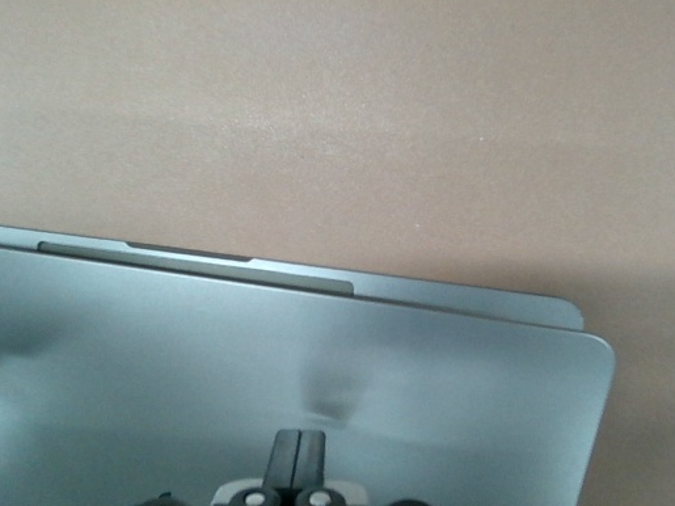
**Question:** Find the depth of the spot at pixel (195,37). I need it in cm. Roughly is fine. Write numbers in words.
**Answer:** Twenty centimetres

**Question:** Can you tell how far the spot at pixel (333,274) is from the camera? I need it in cm. Roughly is fine. Write numbers in words.
**Answer:** Twenty centimetres

**Question:** Looking at this photo, what's the depth of the spot at pixel (227,283)? I need it in cm. Roughly is fine. Write numbers in words.
**Answer:** Nineteen centimetres

**Question:** From where this photo was taken, how far away is the spot at pixel (433,178)? I need it in cm. Roughly is fine. Write numbers in words.
**Answer:** Nineteen centimetres

**Question:** What's the camera depth reading for the spot at pixel (642,256)? I need it in cm. Roughly is fine. Write numbers in words.
**Answer:** Eighteen centimetres

**Question:** How far do you reckon the spot at pixel (195,37) is from the spot at pixel (333,274)? I need it in cm. Roughly is fine. Write numbers in words.
**Answer:** Eleven centimetres

